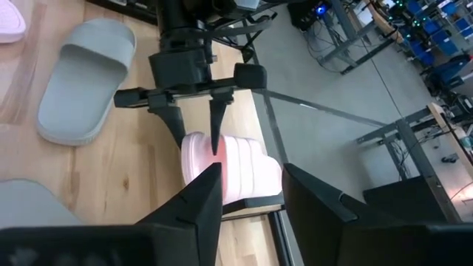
Suppose the pink slide seen at [242, 151] stays put and the grey-green slide seen at [99, 47] is blown toward it. Would the grey-green slide seen at [99, 47] drift to the right in the photo? Answer in JSON.
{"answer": "yes"}
When the grey-green slide seen at [99, 47] is dragged toward the photo's centre, which side of it trails, left or right? Answer in JSON.
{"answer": "left"}
